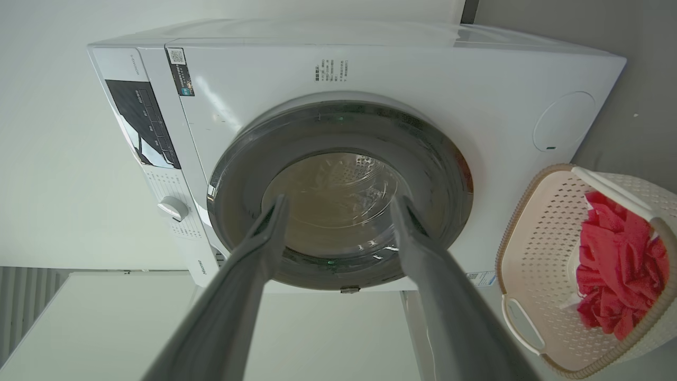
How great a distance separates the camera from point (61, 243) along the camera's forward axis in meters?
1.236

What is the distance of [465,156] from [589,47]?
29.9cm

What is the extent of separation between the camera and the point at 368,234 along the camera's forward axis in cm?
64.9

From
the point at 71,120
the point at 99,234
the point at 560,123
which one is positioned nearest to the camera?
the point at 560,123

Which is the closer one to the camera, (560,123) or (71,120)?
(560,123)

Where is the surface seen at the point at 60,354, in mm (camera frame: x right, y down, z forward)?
(-1152, 699, 1027)

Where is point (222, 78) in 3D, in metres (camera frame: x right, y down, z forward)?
(-0.164, -0.159, 0.381)

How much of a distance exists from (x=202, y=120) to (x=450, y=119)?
1.328 ft

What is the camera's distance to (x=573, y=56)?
0.385m

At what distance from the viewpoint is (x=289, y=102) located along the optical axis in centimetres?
39.3

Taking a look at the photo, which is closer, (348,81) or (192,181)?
(348,81)

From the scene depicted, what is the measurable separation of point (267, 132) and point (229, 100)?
9.2 cm

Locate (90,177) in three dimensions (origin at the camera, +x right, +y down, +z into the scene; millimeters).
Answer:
(-989, -43, 1036)

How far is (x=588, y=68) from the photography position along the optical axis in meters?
0.396

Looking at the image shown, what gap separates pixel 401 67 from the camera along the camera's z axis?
382 mm

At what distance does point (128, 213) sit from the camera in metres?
1.153

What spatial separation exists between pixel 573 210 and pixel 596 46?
0.312 m

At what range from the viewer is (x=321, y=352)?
4.118ft

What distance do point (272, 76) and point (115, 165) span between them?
1.001 meters

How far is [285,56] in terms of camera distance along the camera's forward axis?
1.201 feet

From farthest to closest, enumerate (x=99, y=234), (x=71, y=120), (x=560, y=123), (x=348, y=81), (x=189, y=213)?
1. (x=99, y=234)
2. (x=71, y=120)
3. (x=189, y=213)
4. (x=560, y=123)
5. (x=348, y=81)

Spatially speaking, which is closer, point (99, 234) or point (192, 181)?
point (192, 181)

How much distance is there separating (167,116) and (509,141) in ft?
1.919
